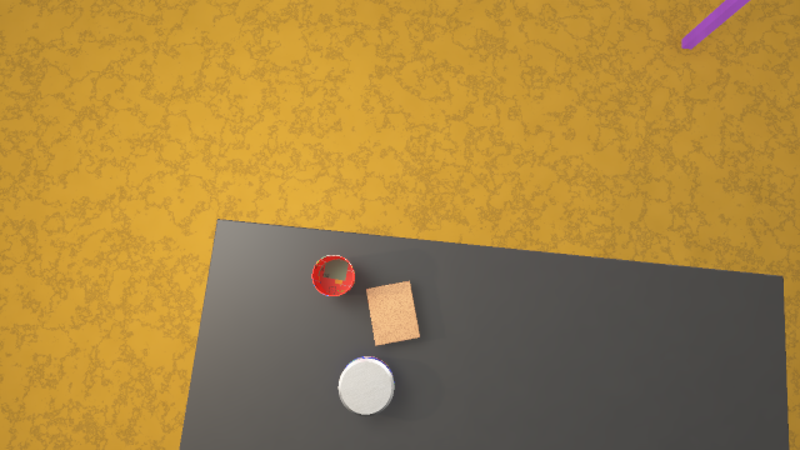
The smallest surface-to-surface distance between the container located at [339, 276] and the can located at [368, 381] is 0.102 meters.
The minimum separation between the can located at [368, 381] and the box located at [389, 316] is 0.019 meters.
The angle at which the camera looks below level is 81°.
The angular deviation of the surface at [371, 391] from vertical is 90°.
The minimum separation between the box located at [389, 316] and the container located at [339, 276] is 0.022 meters.
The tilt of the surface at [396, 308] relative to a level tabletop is 0°.
